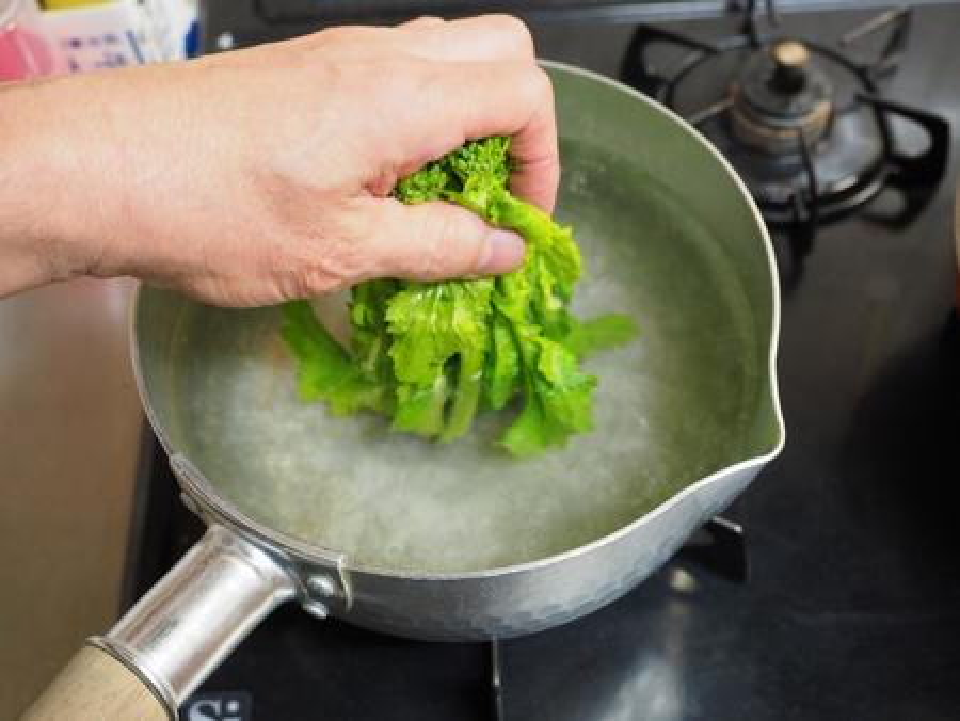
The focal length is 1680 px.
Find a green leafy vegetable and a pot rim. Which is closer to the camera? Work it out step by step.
Green leafy vegetable: pixel (466, 325), depth: about 57.2 cm
Pot rim: pixel (342, 559), depth: about 49.9 cm
Depths: 49.9 < 57.2
Closer to the camera: pot rim
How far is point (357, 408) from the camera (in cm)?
63.1
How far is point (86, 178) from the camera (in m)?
0.500
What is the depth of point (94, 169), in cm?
49.9
